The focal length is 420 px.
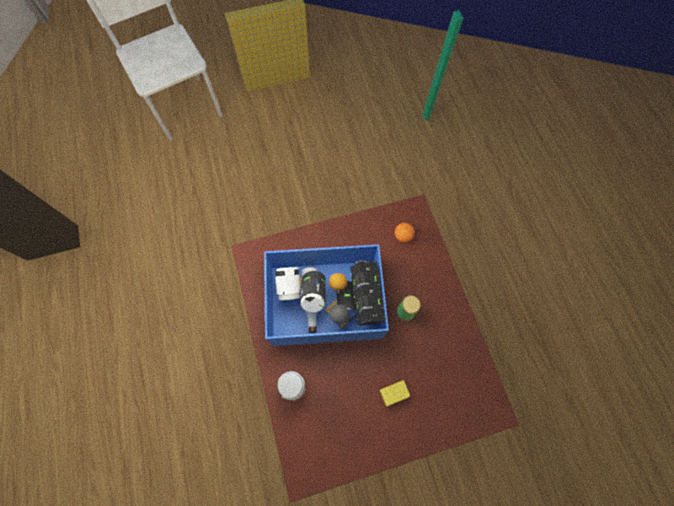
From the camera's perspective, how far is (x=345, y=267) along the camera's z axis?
1.617 m

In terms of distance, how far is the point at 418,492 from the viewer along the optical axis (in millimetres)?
2166

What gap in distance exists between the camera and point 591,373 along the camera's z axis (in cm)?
238.1

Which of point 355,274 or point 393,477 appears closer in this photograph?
point 355,274

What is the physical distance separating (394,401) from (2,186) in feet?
6.758

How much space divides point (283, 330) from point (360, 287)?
1.138 feet

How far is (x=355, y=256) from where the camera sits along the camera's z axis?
5.114 feet

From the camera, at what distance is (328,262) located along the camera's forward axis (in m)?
1.600

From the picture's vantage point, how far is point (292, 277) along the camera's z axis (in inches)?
56.16

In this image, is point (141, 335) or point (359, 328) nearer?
point (359, 328)

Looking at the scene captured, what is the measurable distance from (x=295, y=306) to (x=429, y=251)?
56.2 cm

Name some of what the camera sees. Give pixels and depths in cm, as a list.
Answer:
- jar [312,291]: 138.4 cm
- sponge [394,393]: 143.0 cm
- can [409,307]: 144.5 cm

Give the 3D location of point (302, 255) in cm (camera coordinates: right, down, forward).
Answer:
(-12.2, 0.8, 150.2)

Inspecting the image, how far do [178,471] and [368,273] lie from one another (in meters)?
1.614

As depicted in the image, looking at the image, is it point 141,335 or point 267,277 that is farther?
point 141,335

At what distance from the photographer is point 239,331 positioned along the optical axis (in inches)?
96.14

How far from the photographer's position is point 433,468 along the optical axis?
7.232 ft

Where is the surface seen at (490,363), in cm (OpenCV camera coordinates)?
(55.0, 39.3, 150.2)
